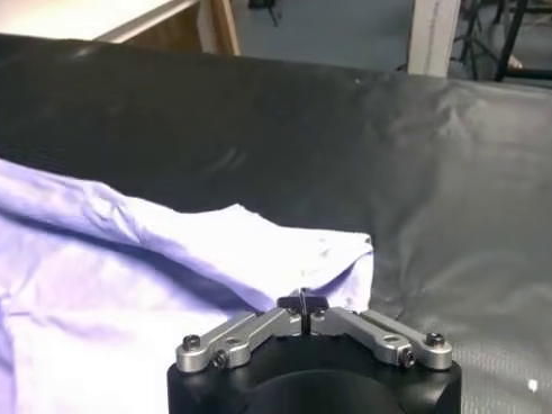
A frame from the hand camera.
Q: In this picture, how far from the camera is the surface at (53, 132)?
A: About 51.1 cm from the camera.
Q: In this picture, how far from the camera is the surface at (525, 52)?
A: About 231.2 cm from the camera.
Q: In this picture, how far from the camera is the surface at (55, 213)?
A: About 34.1 cm from the camera.
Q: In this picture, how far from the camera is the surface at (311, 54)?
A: About 262.6 cm from the camera.
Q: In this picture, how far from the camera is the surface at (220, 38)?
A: About 124.6 cm from the camera.
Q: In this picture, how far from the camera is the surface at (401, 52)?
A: About 248.9 cm from the camera.
